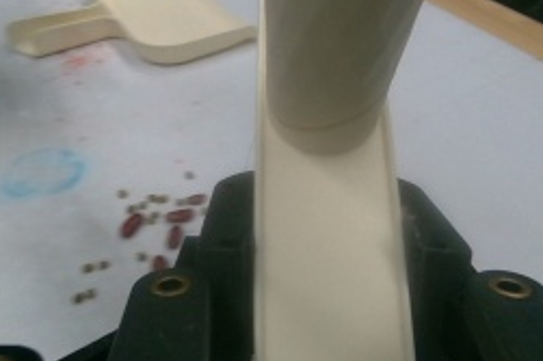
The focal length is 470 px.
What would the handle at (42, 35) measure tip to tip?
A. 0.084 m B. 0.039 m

A. 0.084 m

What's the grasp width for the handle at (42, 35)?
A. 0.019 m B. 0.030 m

B. 0.030 m

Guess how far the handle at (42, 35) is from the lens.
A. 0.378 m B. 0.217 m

A. 0.378 m

